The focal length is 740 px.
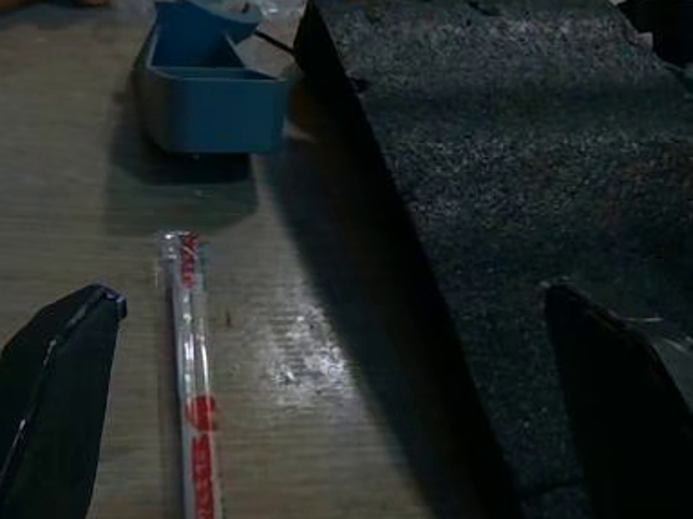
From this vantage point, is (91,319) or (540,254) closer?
(91,319)

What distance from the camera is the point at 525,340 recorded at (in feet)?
0.715

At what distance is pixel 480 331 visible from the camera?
0.216 meters

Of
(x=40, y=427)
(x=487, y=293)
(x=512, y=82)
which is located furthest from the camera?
(x=512, y=82)

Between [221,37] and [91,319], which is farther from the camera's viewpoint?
[221,37]

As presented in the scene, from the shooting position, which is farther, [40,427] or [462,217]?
[462,217]

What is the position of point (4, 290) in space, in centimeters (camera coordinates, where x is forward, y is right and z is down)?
(21.8, -10.4, 0.9)

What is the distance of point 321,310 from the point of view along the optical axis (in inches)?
9.68

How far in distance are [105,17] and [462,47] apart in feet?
0.612

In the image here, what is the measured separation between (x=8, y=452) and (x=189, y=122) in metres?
0.206

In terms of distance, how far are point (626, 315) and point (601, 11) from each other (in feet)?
0.985

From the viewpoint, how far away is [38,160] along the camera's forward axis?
0.269 meters

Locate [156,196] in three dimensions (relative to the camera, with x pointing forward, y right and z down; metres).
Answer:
(0.270, -0.071, -0.024)

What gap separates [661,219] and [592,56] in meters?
0.096

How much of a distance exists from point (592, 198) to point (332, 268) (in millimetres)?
94

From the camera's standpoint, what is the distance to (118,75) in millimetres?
329

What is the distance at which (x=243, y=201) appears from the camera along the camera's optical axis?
0.280 m

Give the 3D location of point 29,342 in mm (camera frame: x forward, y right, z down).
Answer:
(84, -37, 10)

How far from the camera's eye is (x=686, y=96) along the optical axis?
1.048 feet

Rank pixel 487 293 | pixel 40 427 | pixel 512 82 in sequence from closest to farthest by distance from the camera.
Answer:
pixel 40 427
pixel 487 293
pixel 512 82

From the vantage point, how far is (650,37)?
0.474m

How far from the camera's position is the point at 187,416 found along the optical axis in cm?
19.8

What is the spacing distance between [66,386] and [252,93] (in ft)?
0.645
